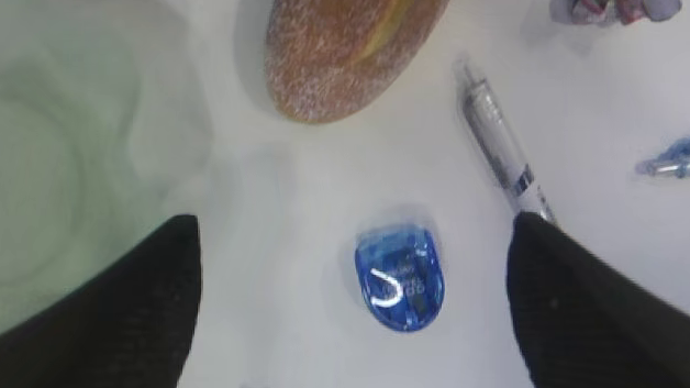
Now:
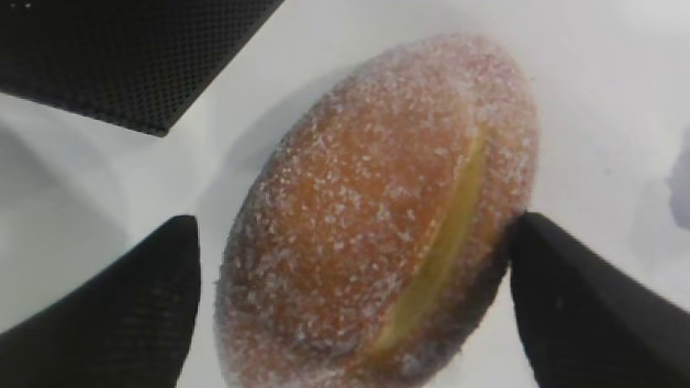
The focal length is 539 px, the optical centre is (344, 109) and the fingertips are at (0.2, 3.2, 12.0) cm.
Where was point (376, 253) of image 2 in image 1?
out of view
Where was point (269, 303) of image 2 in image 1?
[304, 25]
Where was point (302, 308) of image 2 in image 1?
[323, 26]
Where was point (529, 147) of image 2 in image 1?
out of view
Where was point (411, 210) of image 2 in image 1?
out of view
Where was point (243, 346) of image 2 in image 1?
[286, 54]
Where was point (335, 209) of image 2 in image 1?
out of view
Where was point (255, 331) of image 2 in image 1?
[294, 43]
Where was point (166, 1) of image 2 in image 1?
out of view
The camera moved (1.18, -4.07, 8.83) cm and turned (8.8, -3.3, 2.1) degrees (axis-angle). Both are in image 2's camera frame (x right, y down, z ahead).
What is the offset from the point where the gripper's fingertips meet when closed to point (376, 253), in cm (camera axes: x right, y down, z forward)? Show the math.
Same point in image 1: out of view, so can't triangulate
Depth ~ 11.1 cm
Right of the camera = (x - centre x) * depth / focal length = (376 - 344) * 11.1 / 539 = 0.7 cm
Down from the camera = (y - centre y) * depth / focal length = (253 - 109) * 11.1 / 539 = 3.0 cm
From the fingertips = (right, down, depth) - fingertips = (0.7, 3.0, 11.1) - (0.2, 3.2, 12.0) = (0.5, -0.2, -0.9) cm
If I closed now, would that point be between the fingertips? yes
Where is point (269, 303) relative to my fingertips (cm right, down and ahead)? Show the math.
Same point in image 1: (304, 25)
Lens distortion: small
Without the rotation = (304, 25) rotated by (-8.8, 3.3, -2.1) degrees = (334, 110)
Parallax in y = 110 - 303 = -193 px
Pixels from centre = 110 - 109 = 1 px
Depth = (focal length * move down - pixels from centre * move ahead) / parallax = (539 * (-4.07) - 1 * 8.83) / (-193) = (-2193.73 - 8.83) / (-193) = -2202.56 / (-193) = 11.4 cm
Right of the camera = (x - centre x) * depth / focal length = (269 - 344) * 11.4 / 539 = -1.6 cm
Down from the camera = (y - centre y) * depth / focal length = (303 - 109) * 11.4 / 539 = 4.1 cm
From the fingertips = (right, down, depth) - fingertips = (-1.6, 4.1, 11.4) - (0.2, 3.2, 12.0) = (-1.8, 0.9, -0.6) cm
If I closed now, would that point be between the fingertips? yes
